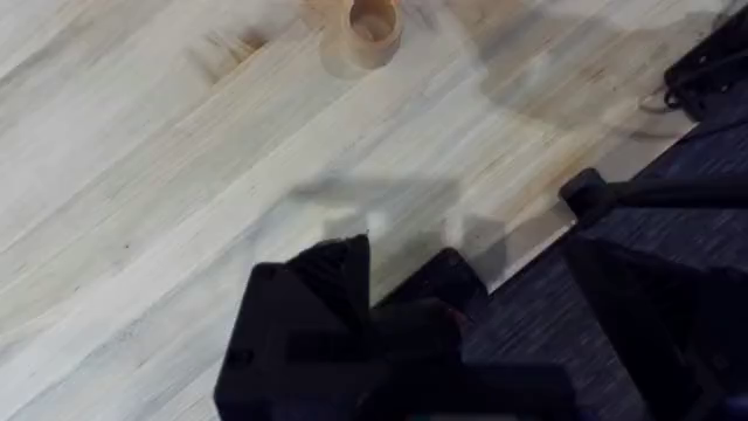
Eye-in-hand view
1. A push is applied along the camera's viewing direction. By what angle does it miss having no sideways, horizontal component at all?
3°
